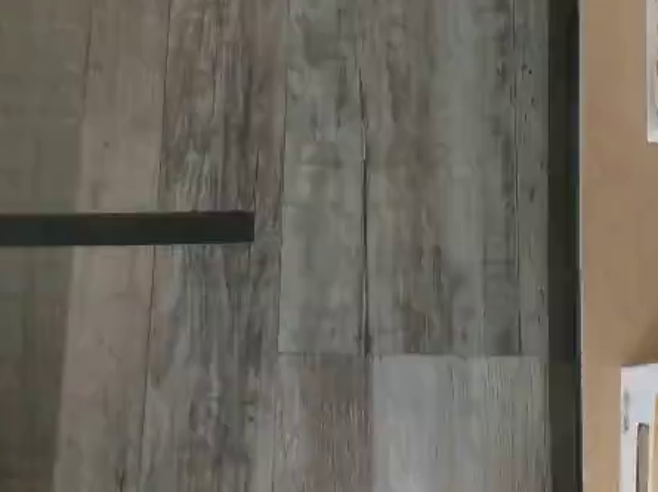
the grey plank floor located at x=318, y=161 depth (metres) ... 0.514
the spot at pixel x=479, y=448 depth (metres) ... 0.486
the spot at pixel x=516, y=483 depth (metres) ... 0.482
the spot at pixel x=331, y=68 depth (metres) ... 0.523
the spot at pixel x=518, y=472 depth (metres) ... 0.483
